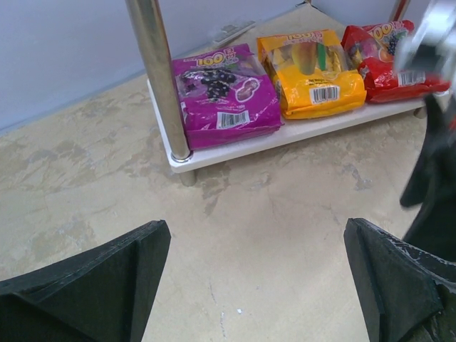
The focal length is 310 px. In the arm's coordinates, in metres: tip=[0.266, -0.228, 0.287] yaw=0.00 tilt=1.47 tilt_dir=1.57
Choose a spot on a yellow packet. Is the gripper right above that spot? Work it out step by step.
Yellow packet: pixel (318, 83)
Where the gripper would land: (251, 330)
Offset right in the image ≈ 0.080 m
Offset up in the image ≈ 0.294 m
Image right, in the arm's axes = (cos(yaw), sin(yaw)) = (cos(0.00), sin(0.00)) = (1.000, 0.000)
Image up, in the arm's axes = (-sin(yaw), cos(yaw)) = (0.000, 1.000)
Move = offset right × image right + offset up × image up = 0.080 × (1.000, 0.000) + 0.294 × (0.000, 1.000) = (0.080, 0.294) m
Target = tip + move = (0.266, -0.228) + (0.080, 0.294) = (0.346, 0.066) m
Length of the move = √(0.080² + 0.294²) = 0.305 m
Lined up (within 0.02 m)? 0.305 ≥ 0.02, so no
